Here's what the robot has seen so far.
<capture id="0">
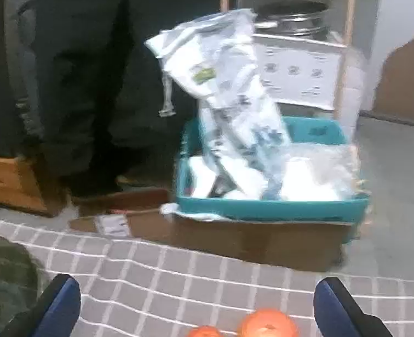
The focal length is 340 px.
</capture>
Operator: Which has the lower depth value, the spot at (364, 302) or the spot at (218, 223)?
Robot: Looks like the spot at (364, 302).
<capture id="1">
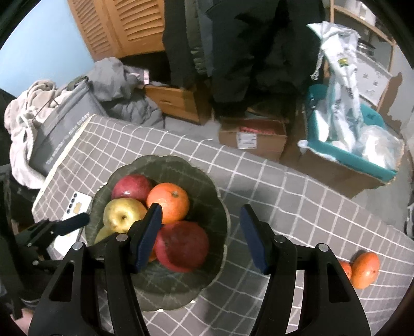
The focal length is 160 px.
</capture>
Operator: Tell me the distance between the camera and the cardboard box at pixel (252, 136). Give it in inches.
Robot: Around 22.1 in.
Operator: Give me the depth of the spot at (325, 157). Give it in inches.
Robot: Its depth is about 11.7 in.
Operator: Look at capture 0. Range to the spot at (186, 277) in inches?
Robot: Looks like 16.0 in.
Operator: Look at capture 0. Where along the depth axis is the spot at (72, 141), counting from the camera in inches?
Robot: 25.1 in, roughly.
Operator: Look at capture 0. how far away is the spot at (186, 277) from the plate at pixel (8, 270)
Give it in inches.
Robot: Somewhere around 10.0 in.
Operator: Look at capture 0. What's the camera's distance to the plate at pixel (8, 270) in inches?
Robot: Maybe 15.9 in.
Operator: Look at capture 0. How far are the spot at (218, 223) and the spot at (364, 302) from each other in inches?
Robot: Looks like 11.5 in.
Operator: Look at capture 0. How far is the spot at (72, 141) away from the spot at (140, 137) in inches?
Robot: That's roughly 5.9 in.
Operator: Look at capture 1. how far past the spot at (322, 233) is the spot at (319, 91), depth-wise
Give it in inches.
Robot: Around 7.0 in, I think.
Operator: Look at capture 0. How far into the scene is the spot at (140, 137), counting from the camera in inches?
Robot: Looks like 28.2 in.
